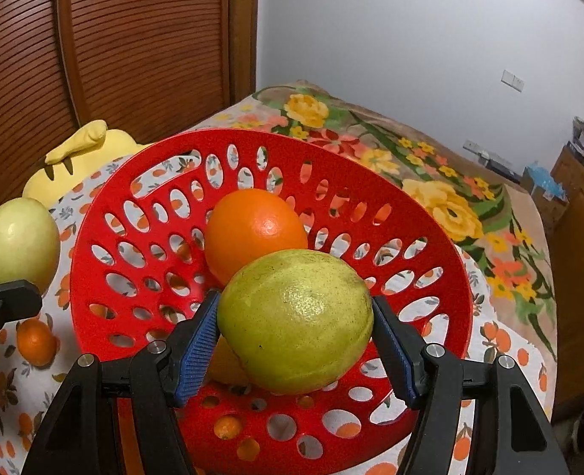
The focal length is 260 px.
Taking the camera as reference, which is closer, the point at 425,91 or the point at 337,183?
the point at 337,183

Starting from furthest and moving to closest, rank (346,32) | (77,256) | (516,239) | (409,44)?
(346,32) > (409,44) > (516,239) > (77,256)

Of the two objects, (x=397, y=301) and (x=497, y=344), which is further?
(x=497, y=344)

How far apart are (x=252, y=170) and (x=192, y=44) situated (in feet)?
3.139

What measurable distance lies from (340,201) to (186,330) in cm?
19.4

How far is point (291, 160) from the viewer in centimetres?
22.9

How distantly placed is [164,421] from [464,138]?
211.0 centimetres

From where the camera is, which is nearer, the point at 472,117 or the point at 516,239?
the point at 516,239

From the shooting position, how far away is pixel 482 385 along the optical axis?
0.186 feet

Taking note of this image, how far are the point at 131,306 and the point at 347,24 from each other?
6.686 feet

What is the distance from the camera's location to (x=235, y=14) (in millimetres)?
831

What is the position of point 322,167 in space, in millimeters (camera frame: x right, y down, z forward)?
(27, -61, 223)

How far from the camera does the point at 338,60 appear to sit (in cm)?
161.4

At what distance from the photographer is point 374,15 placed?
1231 mm

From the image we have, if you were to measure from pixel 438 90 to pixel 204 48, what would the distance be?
4.976 ft

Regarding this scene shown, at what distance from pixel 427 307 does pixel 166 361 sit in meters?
0.225

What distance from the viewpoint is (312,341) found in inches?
3.22

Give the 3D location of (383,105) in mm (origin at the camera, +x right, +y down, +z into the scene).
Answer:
(690, -988, 1707)

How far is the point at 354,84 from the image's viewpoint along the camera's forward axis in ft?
5.579

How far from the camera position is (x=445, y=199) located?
772 millimetres

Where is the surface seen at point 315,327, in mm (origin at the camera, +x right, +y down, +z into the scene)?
(8, 30, 83)

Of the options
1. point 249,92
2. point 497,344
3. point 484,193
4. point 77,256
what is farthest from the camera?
point 249,92

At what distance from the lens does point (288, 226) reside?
0.181m
